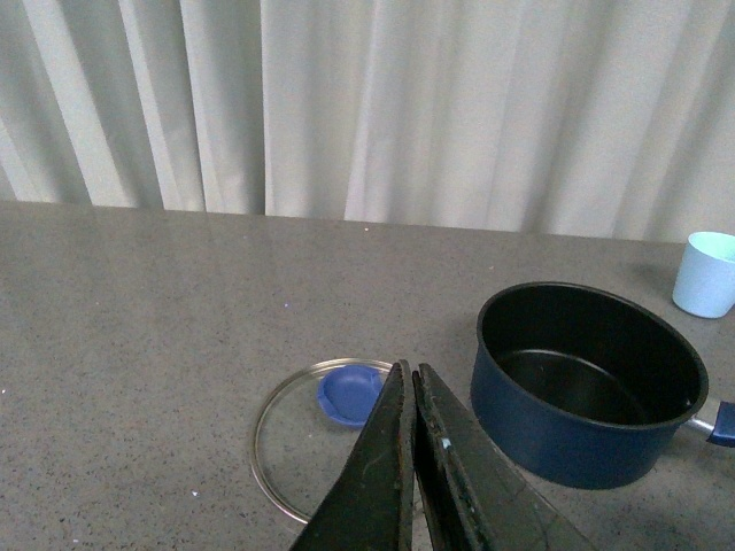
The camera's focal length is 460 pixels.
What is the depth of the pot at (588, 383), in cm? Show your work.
Real size ≈ 17.0 cm
Edge pixels: (602, 290), (602, 488)
Apparent size = 488 - 290 = 198 px
Depth = focal length · real size / apparent size = 460 · 17.0 / 198 = 39.5 cm
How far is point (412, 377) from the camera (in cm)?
9.3
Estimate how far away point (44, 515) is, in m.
0.32
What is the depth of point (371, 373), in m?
0.37
